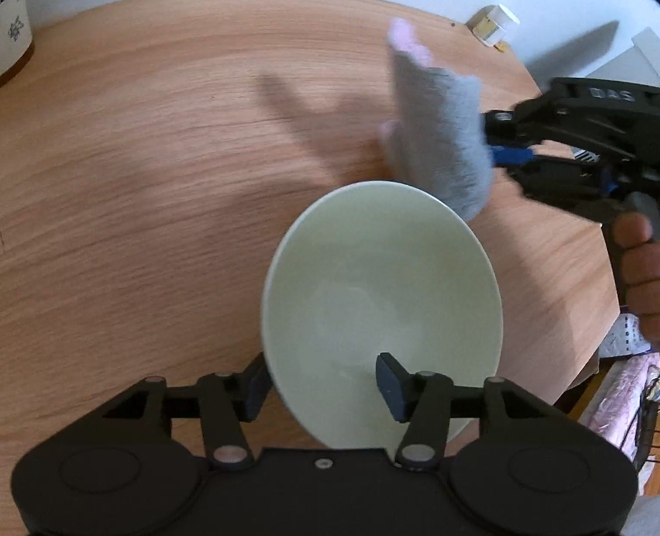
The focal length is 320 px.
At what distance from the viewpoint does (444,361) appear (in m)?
0.15

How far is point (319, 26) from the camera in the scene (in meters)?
0.22

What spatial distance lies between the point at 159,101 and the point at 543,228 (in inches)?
13.55

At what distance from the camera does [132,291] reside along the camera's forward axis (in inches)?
5.31

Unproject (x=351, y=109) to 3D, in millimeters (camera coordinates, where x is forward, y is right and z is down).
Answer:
(207, 15, -113)

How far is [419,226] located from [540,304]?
0.595ft

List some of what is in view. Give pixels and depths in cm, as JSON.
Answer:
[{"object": "grey-and-pink cloth", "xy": [437, 129], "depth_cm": 14.1}, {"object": "wooden table", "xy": [153, 181], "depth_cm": 14.9}, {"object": "bowl", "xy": [381, 306], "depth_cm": 16.1}]

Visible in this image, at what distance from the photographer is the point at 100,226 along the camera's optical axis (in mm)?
133

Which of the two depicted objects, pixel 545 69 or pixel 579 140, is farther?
pixel 545 69

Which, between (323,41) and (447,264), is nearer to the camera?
(447,264)

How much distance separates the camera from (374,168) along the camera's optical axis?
0.661 feet

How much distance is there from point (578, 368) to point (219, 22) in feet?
1.55

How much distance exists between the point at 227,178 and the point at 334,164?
0.07 metres

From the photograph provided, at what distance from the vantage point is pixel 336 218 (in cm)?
13.3

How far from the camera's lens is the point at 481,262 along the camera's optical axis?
0.15 m

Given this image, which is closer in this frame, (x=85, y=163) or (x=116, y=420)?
(x=116, y=420)

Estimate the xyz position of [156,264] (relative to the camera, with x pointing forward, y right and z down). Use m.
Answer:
(0.142, -0.086, -0.002)

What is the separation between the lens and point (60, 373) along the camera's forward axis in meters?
0.11
